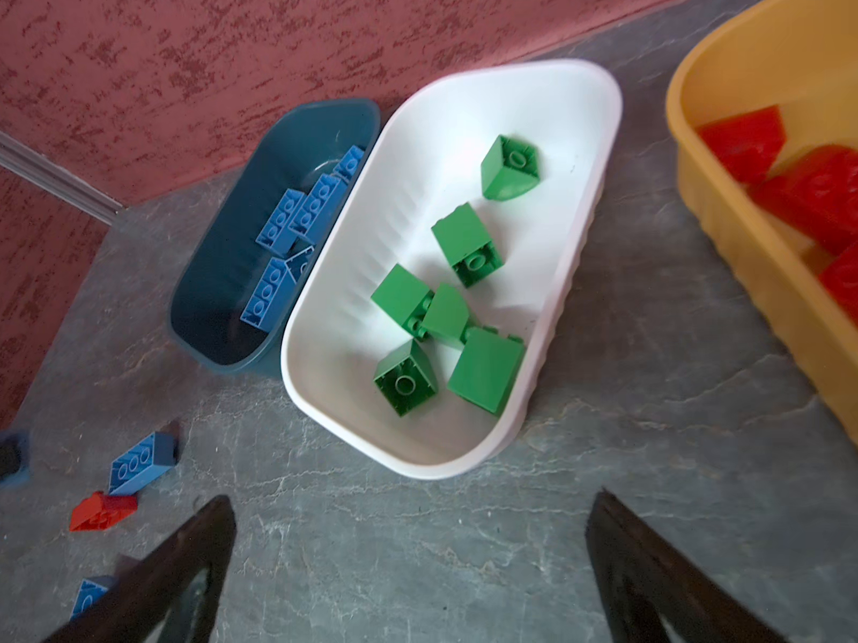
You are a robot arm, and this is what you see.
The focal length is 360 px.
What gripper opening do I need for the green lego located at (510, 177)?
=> 1.6 inches
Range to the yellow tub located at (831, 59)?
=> 7.6 inches
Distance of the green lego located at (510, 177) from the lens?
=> 10.2 inches
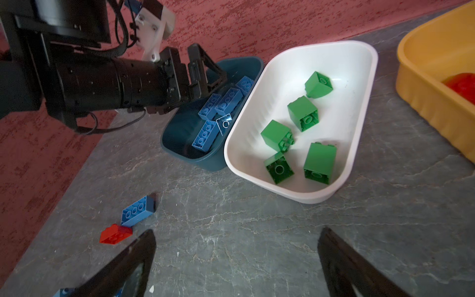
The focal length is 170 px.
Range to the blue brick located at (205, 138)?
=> 14.0 inches
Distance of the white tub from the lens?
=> 10.6 inches
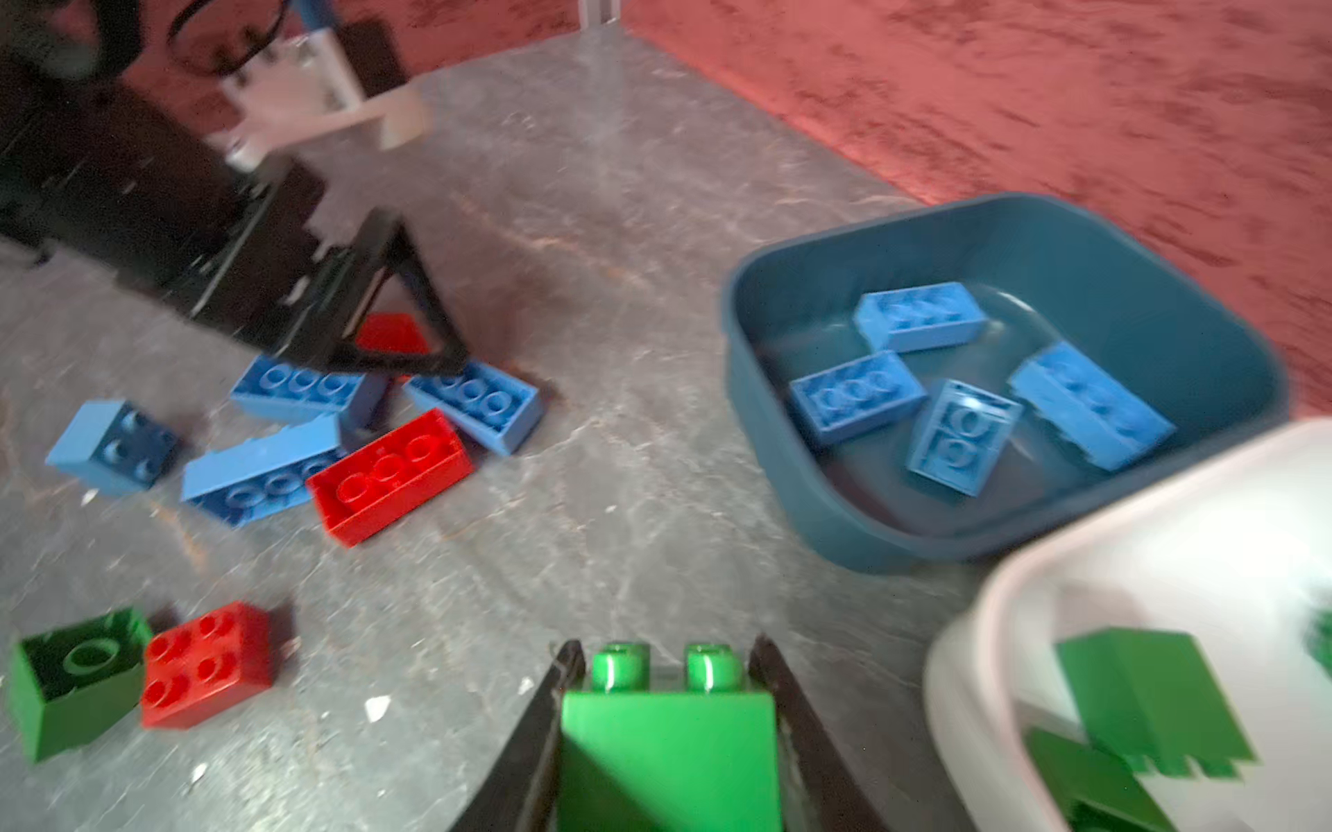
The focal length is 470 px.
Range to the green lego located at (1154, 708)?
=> 6.5 inches
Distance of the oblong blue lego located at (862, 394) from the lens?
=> 10.0 inches
